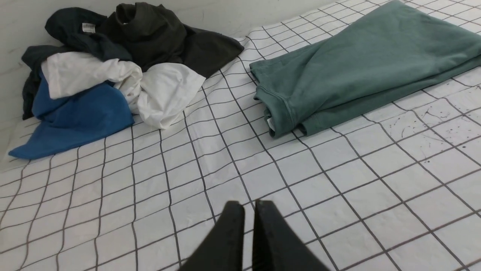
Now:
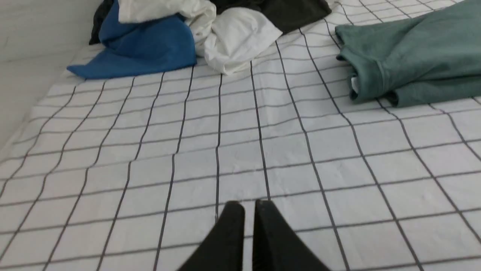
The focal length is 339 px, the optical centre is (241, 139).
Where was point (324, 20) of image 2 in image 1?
[239, 58]
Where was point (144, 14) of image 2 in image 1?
[74, 87]
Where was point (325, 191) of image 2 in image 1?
hidden
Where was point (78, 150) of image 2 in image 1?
[42, 238]
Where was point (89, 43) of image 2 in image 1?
[23, 118]
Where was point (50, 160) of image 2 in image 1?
[17, 255]
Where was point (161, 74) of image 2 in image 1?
[103, 140]
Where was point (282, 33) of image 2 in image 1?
[206, 78]
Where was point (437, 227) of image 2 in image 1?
[347, 237]
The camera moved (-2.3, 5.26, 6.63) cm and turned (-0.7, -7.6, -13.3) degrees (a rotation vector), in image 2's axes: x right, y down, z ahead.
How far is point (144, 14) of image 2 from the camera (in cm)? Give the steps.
Same point in image 1: (74, 87)
Lens distortion: small
With the camera's turn undone = (74, 87) rotated by (0.7, 7.6, 13.3) degrees = (142, 55)
Disparity in y = 55 - 14 = 41 px
Pixels from centre = 55 - 139 = -84 px
Depth = (focal length * move down - pixels from centre * move ahead) / disparity = (339 * 5.26 - (-84) * 6.63) / 41 = (1783.14 - (-556.92)) / 41 = 2340.06 / 41 = 57.1 cm
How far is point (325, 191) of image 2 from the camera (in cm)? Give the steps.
Same point in image 1: hidden, so can't triangulate
Depth ~ 30.0 cm
